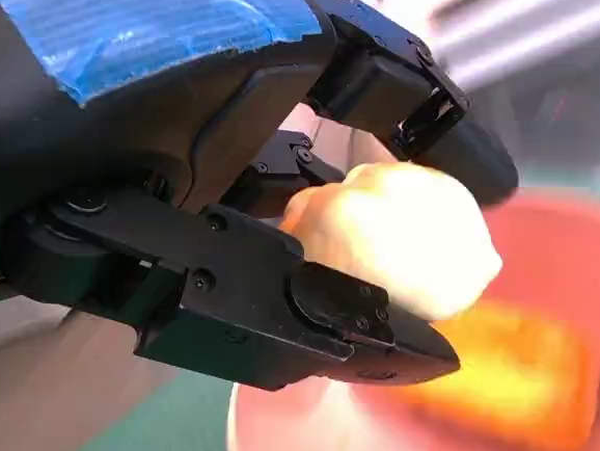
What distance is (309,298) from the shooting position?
0.09 meters

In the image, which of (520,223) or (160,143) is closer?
(160,143)

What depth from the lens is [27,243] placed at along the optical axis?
6.7 centimetres

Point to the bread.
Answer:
(402, 236)

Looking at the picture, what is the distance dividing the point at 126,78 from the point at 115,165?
0.02m

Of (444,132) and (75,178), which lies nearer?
(75,178)

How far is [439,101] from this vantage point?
12.2cm

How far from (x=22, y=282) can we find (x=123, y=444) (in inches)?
13.79

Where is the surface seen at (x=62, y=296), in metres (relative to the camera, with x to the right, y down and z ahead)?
(-0.044, 0.013, 0.075)

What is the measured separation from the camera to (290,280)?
3.44 inches

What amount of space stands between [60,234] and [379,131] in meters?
0.09

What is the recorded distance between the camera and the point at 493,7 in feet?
2.47

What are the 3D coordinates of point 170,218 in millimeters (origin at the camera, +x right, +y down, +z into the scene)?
(-25, -1, 79)

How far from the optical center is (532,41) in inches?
30.61

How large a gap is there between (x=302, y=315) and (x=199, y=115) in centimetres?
4.5

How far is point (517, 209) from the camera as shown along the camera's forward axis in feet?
0.71

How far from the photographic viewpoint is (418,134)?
0.13 metres

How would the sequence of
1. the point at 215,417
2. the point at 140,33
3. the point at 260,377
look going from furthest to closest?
1. the point at 215,417
2. the point at 260,377
3. the point at 140,33
